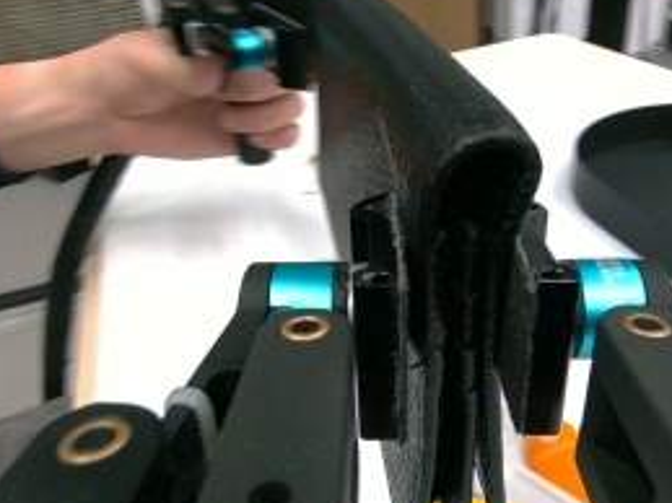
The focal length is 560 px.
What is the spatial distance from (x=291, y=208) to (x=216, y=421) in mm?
334

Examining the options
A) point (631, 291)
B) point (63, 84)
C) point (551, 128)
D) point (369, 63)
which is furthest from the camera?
point (551, 128)

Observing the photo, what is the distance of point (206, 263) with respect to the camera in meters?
0.364

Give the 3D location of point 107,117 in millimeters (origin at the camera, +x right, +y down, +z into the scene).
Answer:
(-131, -77, 346)

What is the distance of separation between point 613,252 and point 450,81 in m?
0.251

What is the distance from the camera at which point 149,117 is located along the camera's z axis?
0.348 m

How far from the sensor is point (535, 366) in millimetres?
85

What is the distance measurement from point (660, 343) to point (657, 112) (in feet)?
1.272

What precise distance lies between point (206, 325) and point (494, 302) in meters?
0.242

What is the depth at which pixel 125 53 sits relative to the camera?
0.312 m

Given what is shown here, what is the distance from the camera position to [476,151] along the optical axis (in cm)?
8.3

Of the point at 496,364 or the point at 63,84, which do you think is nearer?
the point at 496,364

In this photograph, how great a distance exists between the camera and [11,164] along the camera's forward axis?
36.5 cm

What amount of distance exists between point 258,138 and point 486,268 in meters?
0.266

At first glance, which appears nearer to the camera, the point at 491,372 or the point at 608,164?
the point at 491,372

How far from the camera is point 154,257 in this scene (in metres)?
0.377

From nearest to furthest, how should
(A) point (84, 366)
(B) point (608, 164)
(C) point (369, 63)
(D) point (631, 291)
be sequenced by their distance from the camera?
(D) point (631, 291) → (C) point (369, 63) → (A) point (84, 366) → (B) point (608, 164)

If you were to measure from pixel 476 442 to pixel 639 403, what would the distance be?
4.8 centimetres

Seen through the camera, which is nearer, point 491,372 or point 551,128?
point 491,372

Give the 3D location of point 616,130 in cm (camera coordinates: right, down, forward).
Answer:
(20.2, -8.7, 38.8)

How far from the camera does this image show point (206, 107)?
1.123ft

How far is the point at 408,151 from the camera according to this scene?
97 millimetres

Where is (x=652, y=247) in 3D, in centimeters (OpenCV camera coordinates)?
(16.9, -0.2, 28.4)
